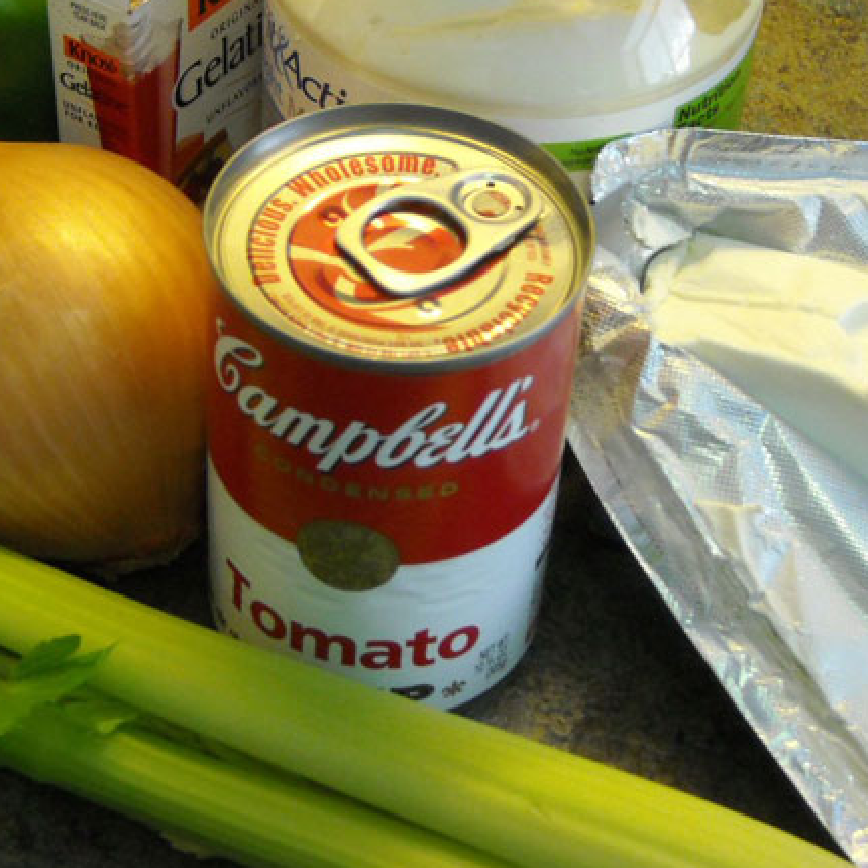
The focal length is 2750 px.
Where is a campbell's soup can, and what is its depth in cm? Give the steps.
Location: (392, 394)
Opposite edges: (380, 685), (404, 103)
Size in pixels = √((404 − 380)² + (685 − 103)²) = 582 px
True size ≈ 10.2 cm
Depth = focal length × true size ÷ size in pixels = 2750 × 10.2 ÷ 582 = 48.2 cm
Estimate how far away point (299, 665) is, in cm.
49.9
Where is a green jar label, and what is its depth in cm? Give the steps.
Location: (683, 116)
Opposite edges: (560, 160), (743, 89)
Size in pixels = √((743 − 560)² + (160 − 89)²) = 196 px
True size ≈ 3.8 cm
Depth = focal length × true size ÷ size in pixels = 2750 × 3.8 ÷ 196 = 53.3 cm
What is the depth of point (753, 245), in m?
0.552
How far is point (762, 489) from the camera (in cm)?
52.1
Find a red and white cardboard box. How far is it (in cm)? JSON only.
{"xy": [184, 23], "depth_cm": 56.4}
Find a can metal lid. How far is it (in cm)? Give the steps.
Location: (400, 233)
Opposite edges: (206, 217), (590, 249)
Size in pixels = √((590 − 206)² + (249 − 217)²) = 385 px
True size ≈ 6.8 cm
Depth = focal length × true size ÷ size in pixels = 2750 × 6.8 ÷ 385 = 48.6 cm
